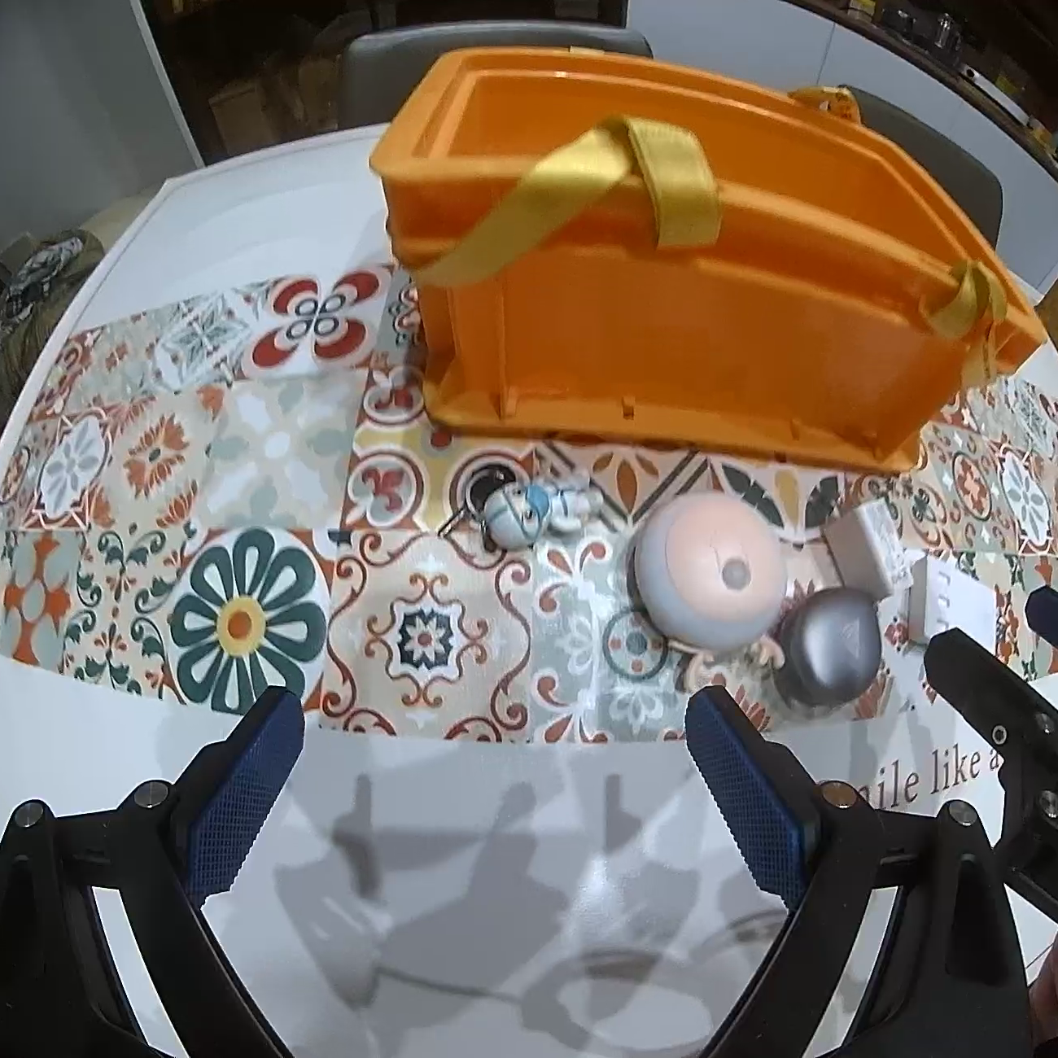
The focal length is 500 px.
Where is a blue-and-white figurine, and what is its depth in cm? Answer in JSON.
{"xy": [521, 512], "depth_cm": 20.4}
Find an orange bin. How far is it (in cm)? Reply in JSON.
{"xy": [792, 336], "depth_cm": 16.2}
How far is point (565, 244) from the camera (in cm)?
13.3
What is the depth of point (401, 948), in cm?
16.8
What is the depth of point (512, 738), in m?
0.199
